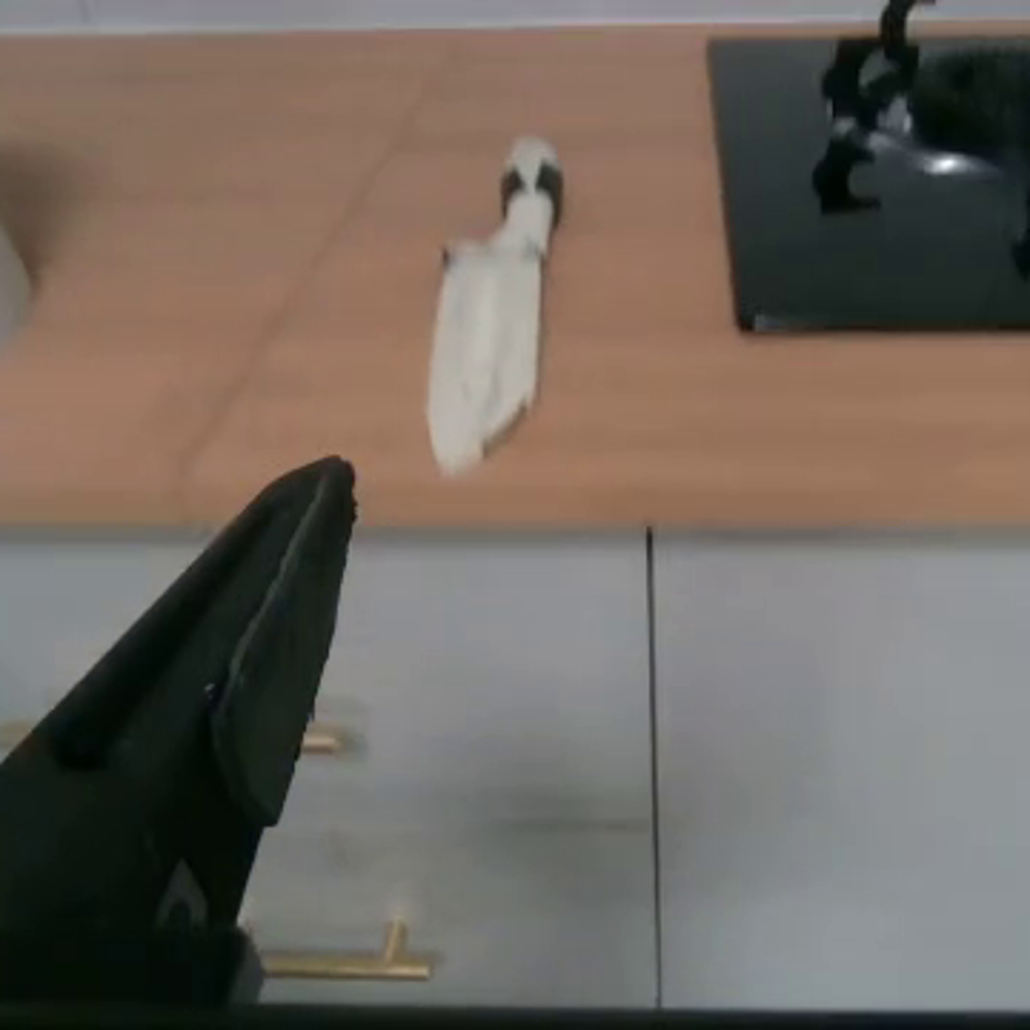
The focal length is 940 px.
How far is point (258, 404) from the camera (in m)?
0.356
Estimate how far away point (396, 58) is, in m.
0.597
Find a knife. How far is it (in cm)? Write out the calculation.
Pixel: (496, 324)
Edges: (440, 299), (542, 312)
Size in pixels = sqrt((542 - 440)^2 + (312 - 299)^2) = 103 px
Actual size ≈ 4.2 cm
Distance = focal length * actual size / size in pixels = 940 * 4.2 / 103 = 38.3 cm
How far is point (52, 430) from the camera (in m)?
0.351
